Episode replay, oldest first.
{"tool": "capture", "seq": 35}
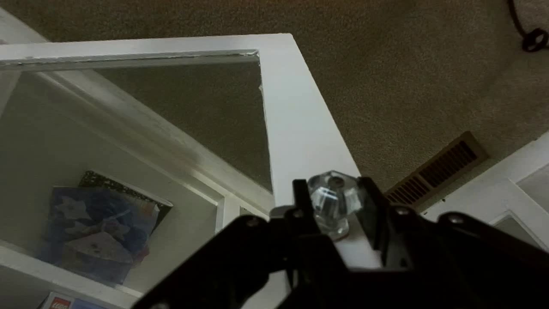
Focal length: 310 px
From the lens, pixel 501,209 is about 29.8 inches away.
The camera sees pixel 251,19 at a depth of 23.9 inches.
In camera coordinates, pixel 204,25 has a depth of 23.9 inches.
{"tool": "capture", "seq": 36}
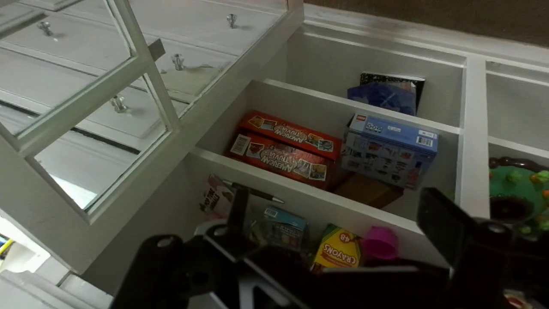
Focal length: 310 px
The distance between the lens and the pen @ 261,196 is 24.1 inches.
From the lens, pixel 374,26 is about 37.2 inches away.
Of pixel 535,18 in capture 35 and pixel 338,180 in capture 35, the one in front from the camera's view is pixel 338,180 in capture 35.
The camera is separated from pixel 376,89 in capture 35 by 27.9 inches.
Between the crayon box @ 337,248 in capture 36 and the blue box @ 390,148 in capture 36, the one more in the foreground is the crayon box.
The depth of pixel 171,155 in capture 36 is 21.6 inches.
